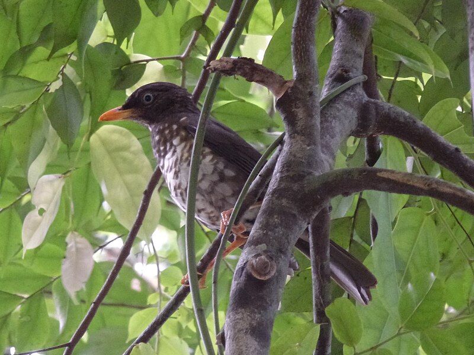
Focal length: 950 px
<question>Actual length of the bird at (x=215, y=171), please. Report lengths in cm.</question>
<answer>22.6 centimeters</answer>
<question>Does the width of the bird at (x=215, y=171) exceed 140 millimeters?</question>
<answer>No</answer>
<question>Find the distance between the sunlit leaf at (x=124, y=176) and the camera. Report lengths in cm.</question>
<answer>58.5 centimeters</answer>
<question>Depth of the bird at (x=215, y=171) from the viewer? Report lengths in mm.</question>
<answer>685 millimeters</answer>
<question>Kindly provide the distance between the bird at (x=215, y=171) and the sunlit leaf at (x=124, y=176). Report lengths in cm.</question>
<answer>11.3 centimeters</answer>
